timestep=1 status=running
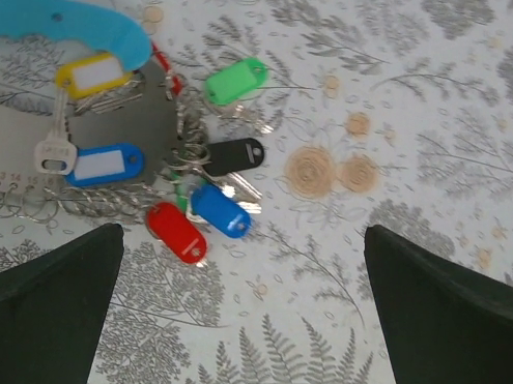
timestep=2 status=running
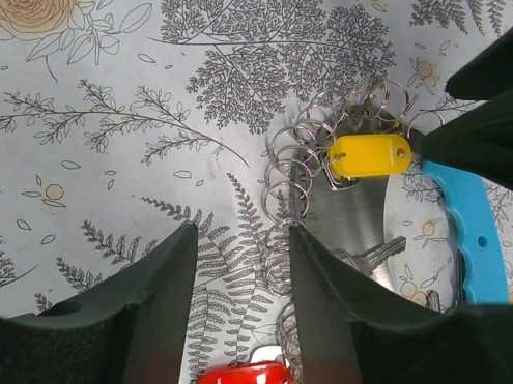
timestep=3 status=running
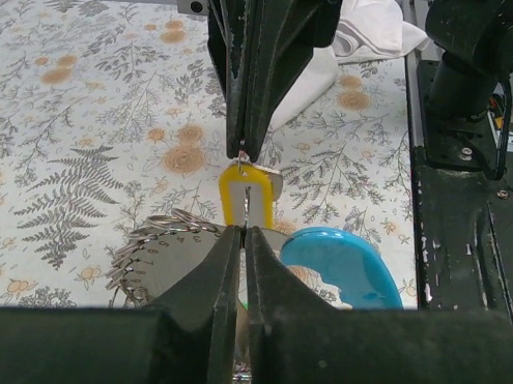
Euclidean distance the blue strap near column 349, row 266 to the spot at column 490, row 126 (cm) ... 36.4
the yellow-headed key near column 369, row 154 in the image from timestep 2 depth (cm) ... 21.2
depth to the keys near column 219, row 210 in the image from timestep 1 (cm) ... 27.1
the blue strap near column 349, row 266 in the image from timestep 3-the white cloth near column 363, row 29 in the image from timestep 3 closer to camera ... blue strap
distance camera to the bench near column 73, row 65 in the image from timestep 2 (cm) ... 18.4
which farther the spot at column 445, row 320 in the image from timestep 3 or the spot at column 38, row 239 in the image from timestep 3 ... spot at column 38, row 239 in the image from timestep 3
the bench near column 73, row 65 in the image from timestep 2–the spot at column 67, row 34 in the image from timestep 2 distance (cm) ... 1.4
